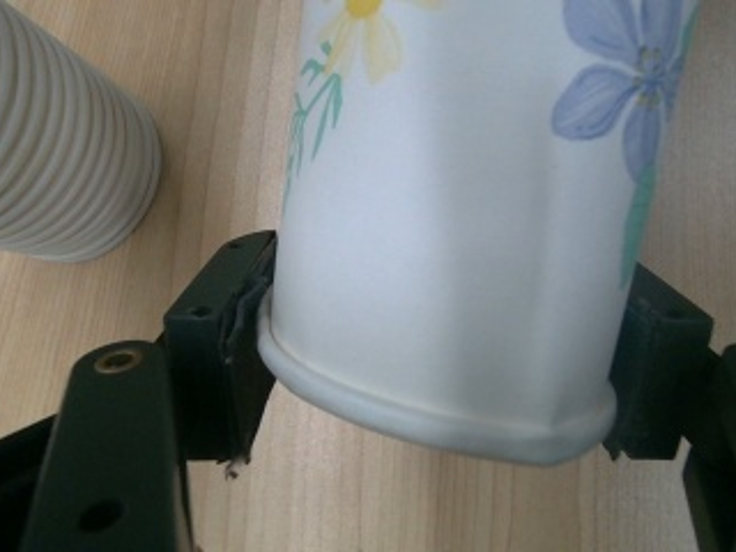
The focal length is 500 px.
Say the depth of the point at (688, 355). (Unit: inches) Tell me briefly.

Approximately 2.8 in.

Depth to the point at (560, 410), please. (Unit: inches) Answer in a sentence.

The camera is 2.4 in from the point at (560, 410).

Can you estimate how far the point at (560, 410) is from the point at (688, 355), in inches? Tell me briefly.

Best guess: 1.0 in.

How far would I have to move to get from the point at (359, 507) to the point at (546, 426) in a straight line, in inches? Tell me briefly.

approx 4.5 in

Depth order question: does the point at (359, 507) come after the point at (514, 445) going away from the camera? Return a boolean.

True

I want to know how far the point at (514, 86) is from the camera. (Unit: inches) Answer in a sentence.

It's 2.0 in away.

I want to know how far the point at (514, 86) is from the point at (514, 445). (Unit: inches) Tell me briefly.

Around 1.7 in, point to point.

